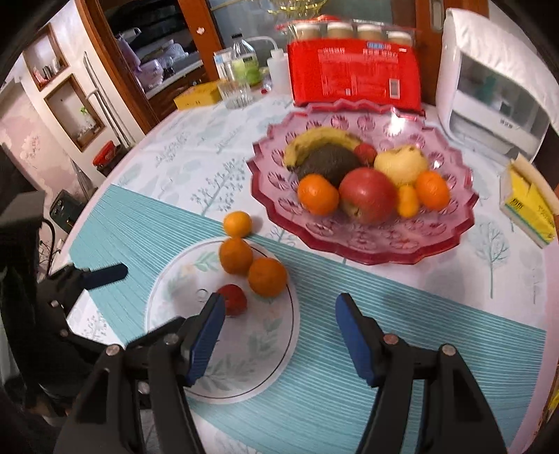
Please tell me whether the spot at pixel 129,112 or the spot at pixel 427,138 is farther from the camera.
the spot at pixel 129,112
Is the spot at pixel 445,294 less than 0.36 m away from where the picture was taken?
yes
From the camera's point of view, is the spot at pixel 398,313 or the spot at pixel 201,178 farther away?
the spot at pixel 201,178
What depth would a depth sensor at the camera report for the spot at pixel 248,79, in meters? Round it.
0.48 m
